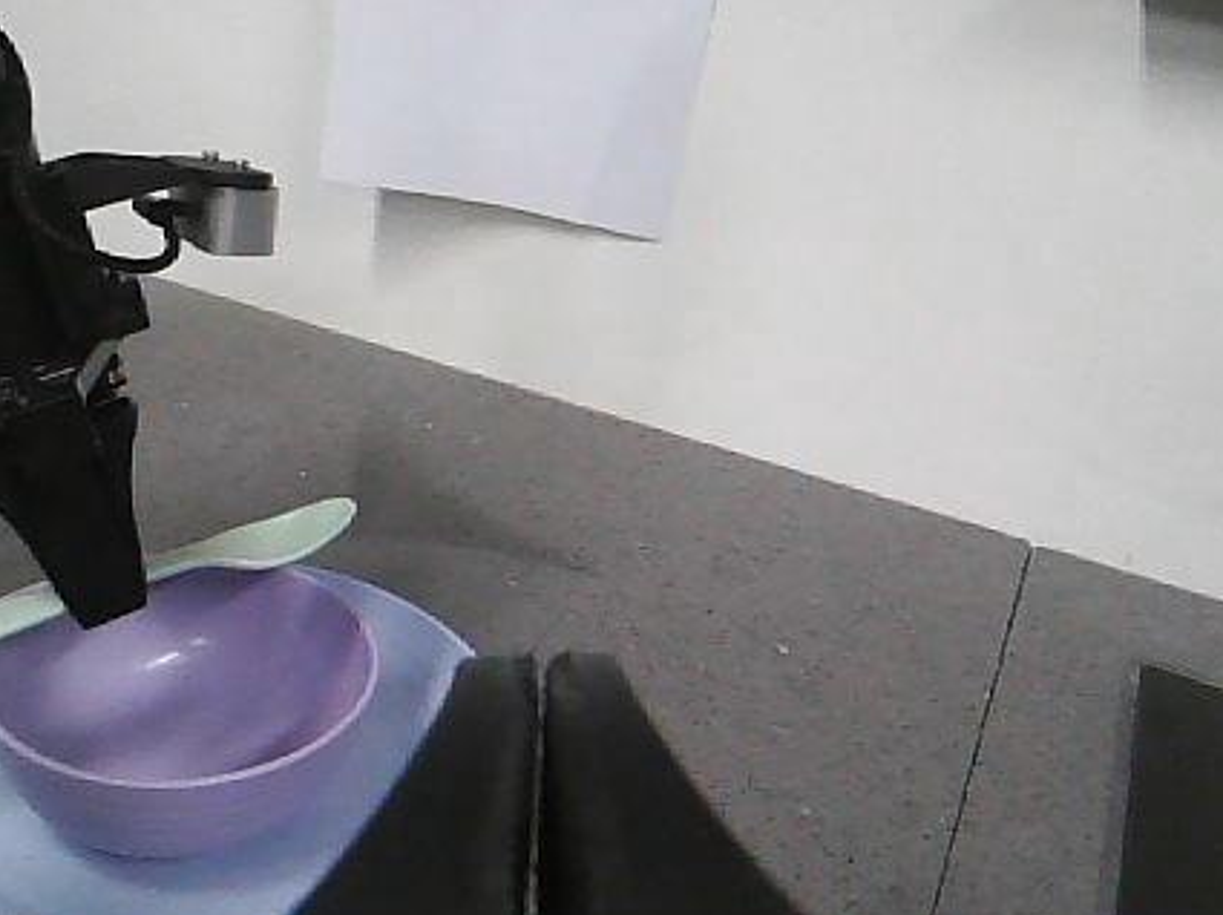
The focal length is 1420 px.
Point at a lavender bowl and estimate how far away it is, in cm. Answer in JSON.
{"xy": [174, 729], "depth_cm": 54.0}
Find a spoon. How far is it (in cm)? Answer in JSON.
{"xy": [289, 536], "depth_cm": 55.4}
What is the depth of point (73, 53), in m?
0.951
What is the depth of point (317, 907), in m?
0.078
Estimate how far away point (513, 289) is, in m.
0.872
